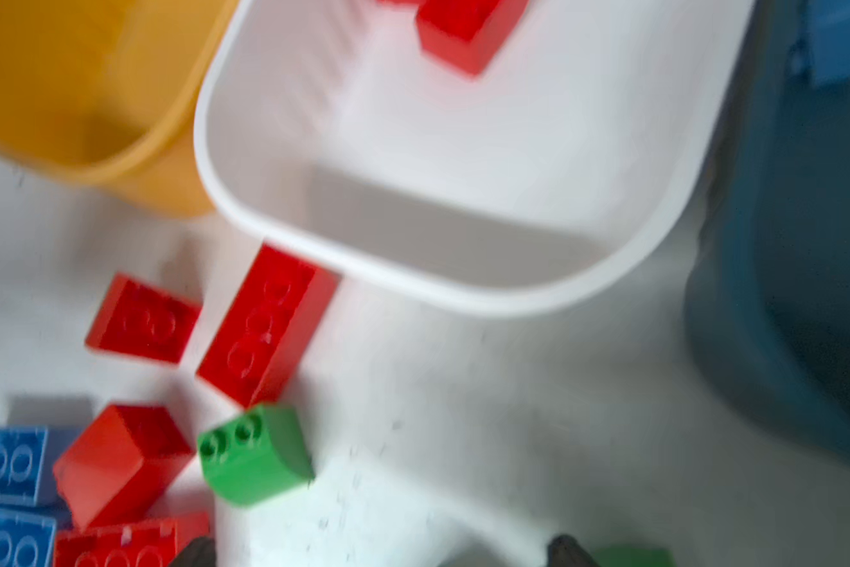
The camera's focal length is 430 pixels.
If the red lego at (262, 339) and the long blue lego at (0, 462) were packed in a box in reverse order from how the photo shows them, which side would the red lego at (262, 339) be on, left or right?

left

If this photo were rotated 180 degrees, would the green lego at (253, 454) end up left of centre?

no

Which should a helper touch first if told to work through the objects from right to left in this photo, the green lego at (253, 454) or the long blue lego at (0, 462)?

the green lego

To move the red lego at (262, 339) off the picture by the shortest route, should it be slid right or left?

left

